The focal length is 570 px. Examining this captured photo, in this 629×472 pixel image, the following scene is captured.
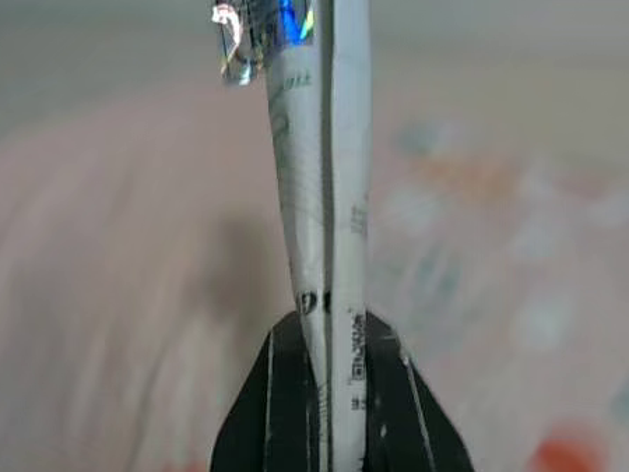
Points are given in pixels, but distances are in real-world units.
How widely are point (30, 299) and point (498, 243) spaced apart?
0.236 m

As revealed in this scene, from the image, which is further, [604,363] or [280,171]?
[604,363]

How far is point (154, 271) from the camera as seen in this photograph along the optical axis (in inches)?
10.64

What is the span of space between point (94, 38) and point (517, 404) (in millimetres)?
916

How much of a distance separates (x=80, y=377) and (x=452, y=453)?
0.724ft

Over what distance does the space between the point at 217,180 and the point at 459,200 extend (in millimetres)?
133

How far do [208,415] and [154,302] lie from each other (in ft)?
0.210

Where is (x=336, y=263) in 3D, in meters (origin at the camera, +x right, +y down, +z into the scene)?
(0.003, 0.004, 0.084)

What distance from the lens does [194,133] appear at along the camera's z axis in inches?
14.45

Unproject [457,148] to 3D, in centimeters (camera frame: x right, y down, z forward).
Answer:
(9.0, -5.6, 36.4)

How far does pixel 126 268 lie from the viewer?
0.904ft

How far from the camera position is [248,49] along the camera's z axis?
0.382 feet

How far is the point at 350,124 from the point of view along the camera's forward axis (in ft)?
0.295

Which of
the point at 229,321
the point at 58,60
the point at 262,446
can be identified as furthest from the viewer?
the point at 58,60

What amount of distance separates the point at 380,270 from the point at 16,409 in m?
0.187

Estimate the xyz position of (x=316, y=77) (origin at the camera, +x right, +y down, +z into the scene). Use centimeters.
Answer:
(0.0, -2.6, 9.1)

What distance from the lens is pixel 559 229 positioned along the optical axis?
0.926 ft

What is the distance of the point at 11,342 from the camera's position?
0.928ft

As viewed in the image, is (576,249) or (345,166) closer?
(345,166)

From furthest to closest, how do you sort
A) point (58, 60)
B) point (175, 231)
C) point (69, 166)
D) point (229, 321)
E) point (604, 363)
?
point (58, 60) > point (69, 166) > point (175, 231) > point (229, 321) > point (604, 363)

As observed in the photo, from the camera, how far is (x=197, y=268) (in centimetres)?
26.8

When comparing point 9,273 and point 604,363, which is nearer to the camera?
point 604,363

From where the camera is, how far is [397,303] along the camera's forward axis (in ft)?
0.805
